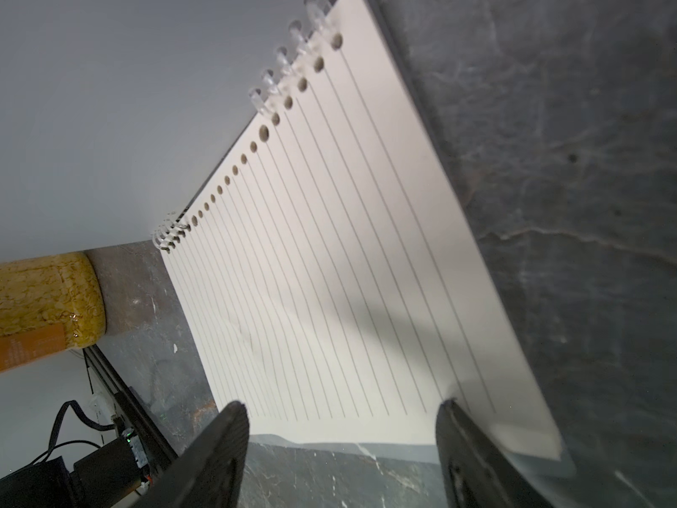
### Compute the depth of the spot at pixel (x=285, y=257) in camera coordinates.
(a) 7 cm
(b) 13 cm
b

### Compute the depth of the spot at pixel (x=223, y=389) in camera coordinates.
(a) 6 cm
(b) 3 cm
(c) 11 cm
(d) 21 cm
d

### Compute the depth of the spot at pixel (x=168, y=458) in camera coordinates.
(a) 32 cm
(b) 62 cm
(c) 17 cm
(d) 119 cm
a

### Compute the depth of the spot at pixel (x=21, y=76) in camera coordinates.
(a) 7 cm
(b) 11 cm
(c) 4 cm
a

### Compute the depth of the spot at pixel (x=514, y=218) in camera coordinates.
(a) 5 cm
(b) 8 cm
b

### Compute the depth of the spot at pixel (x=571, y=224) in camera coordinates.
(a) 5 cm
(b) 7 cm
b

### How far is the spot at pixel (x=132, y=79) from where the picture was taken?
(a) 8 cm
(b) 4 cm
a

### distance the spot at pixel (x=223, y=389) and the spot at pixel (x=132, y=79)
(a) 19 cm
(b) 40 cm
a

